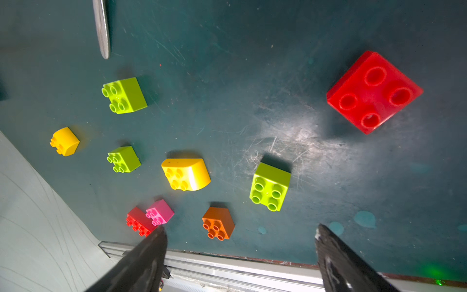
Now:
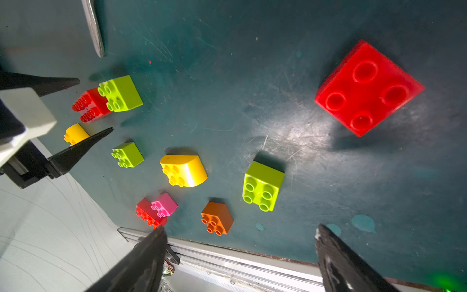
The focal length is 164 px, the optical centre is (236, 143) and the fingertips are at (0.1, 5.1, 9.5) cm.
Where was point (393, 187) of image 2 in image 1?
[393, 183]
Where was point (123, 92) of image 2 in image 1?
[129, 93]
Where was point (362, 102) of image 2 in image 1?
[371, 103]
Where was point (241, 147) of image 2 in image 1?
[248, 148]
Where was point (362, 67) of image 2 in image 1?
[372, 71]
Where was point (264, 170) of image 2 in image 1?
[271, 170]
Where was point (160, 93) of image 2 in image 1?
[168, 96]
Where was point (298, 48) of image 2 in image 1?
[310, 55]
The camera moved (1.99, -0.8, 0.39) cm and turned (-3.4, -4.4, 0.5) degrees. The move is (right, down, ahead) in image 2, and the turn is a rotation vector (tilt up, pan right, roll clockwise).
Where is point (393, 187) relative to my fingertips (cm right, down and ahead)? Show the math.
Same point in image 1: (393, 183)
Lens distortion: small
Without the rotation = (393, 183) rotated by (3.4, 4.4, -0.5) degrees = (417, 174)
Parallax in x = 417 − 393 = 24 px
Pixels from centre = 417 − 236 = 181 px
Depth = (focal length × move right − pixels from centre × move ahead) / parallax = (164 × 1.99 − 181 × 0.39) / 24 = (326.36 − 70.59) / 24 = 255.77 / 24 = 10.7 cm
Right of the camera ≈ 10.3 cm
Down from the camera ≈ 2.7 cm
From the fingertips = (right, down, depth) − fingertips = (10.3, 2.7, 10.7) − (0.1, 5.1, 9.5) = (10.2, -2.4, 1.2) cm
Between the fingers? no
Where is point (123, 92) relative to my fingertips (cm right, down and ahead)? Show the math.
Same point in image 1: (129, 93)
Lens distortion: small
Without the rotation = (129, 93) rotated by (3.4, 4.4, -0.5) degrees = (144, 86)
Parallax in x = 144 − 123 = 21 px
Pixels from centre = 144 − 236 = -92 px
Depth = (focal length × move right − pixels from centre × move ahead) / parallax = (164 × 1.99 − (-92) × 0.39) / 21 = (326.36 − (-35.88)) / 21 = 362.24 / 21 = 17.2 cm
Right of the camera ≈ -12.0 cm
Down from the camera ≈ -5.0 cm
From the fingertips = (right, down, depth) − fingertips = (-12.0, -5.0, 17.2) − (0.1, 5.1, 9.5) = (-12.1, -10.1, 7.7) cm
Between the fingers? no
